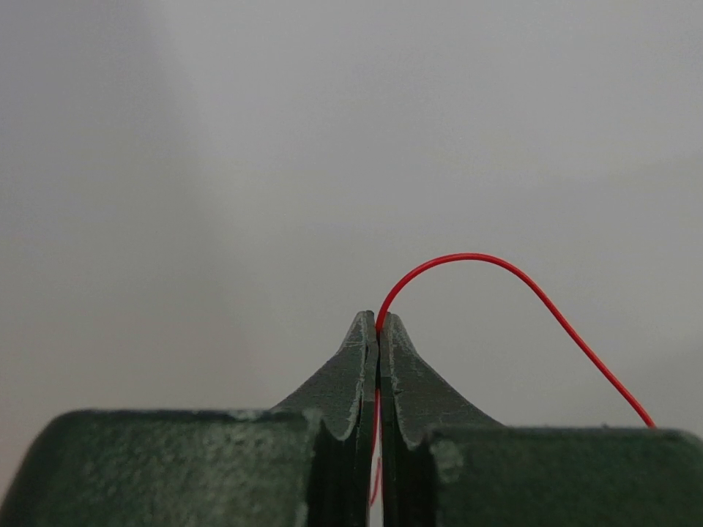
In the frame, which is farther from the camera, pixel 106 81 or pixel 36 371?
pixel 36 371

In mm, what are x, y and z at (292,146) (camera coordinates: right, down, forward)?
(-43, -85, 352)

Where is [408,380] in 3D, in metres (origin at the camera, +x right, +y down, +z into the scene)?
(0.011, 0.022, 0.090)

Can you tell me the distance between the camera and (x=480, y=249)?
0.376 metres

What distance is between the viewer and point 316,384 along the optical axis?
87mm

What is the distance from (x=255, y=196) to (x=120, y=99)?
112mm

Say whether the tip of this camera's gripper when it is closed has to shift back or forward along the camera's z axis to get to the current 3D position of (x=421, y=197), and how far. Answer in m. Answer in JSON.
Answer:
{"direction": "forward", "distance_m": 0.215}

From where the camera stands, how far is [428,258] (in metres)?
0.377

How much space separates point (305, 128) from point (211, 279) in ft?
0.453

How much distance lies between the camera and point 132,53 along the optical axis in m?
0.333

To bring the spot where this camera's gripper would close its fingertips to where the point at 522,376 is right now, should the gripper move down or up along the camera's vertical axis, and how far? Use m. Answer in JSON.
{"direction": "down", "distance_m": 0.079}

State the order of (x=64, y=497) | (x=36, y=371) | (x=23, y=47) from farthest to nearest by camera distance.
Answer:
(x=36, y=371), (x=23, y=47), (x=64, y=497)

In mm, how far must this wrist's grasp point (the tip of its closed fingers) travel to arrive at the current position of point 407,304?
243

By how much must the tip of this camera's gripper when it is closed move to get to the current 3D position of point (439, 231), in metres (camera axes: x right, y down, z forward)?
(0.061, -0.045, 0.223)

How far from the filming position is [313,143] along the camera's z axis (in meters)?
0.352

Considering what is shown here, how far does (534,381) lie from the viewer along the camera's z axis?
16.17 inches

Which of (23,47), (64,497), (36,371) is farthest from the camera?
(36,371)

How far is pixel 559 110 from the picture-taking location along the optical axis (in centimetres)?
34.8

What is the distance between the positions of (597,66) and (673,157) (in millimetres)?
97

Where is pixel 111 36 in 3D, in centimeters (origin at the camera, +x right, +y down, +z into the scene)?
(-16.1, -15.3, 33.0)

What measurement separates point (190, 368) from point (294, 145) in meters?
0.202

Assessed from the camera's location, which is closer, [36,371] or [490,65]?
[490,65]

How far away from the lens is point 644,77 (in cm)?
34.3

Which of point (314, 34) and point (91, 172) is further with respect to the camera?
point (91, 172)

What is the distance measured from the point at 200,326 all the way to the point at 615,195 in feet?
1.146

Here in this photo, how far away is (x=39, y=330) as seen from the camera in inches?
15.34

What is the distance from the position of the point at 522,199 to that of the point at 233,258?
0.230 meters
